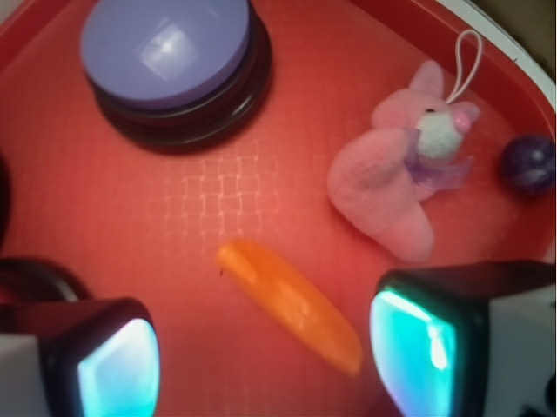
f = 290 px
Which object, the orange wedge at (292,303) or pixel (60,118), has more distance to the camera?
pixel (60,118)
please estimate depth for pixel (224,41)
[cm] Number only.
10.6
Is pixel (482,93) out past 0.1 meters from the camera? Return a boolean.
True
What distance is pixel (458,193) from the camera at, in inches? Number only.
5.0
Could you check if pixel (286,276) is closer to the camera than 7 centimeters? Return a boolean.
False
